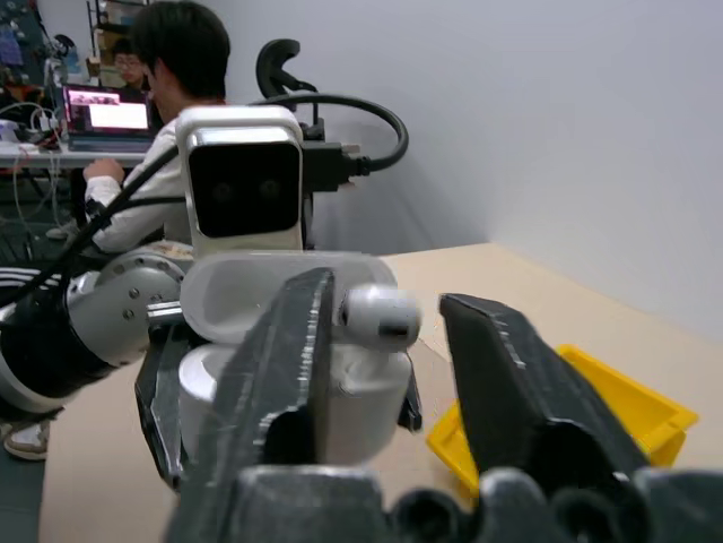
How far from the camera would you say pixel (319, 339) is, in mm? Pixel (319, 339) sits about 69 millimeters away.
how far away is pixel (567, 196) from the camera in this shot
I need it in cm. Maybe 76.2 centimeters.
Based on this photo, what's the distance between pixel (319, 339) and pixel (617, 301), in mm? My estimate is 769 millimeters.
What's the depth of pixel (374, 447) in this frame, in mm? The camera is 120 millimeters from pixel (374, 447).
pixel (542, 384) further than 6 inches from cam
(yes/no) No.
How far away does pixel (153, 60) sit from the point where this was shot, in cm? Depth: 103.7 centimeters.
